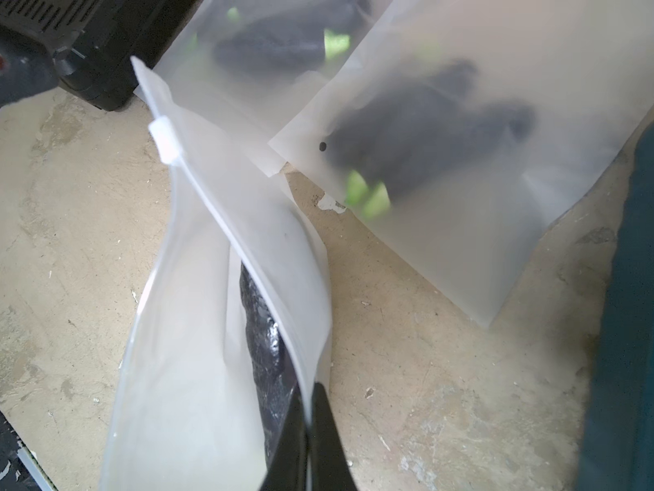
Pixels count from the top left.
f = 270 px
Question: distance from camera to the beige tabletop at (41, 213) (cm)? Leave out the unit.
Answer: 34.1

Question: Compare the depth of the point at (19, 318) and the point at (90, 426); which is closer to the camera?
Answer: point at (90, 426)

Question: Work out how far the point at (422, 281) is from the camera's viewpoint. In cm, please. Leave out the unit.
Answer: 25.6

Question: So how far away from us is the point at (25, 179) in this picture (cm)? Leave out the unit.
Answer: 36.0

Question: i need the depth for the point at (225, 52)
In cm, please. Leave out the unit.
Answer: 31.4

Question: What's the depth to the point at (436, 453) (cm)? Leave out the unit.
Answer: 22.6

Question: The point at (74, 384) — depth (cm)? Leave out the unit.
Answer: 28.1

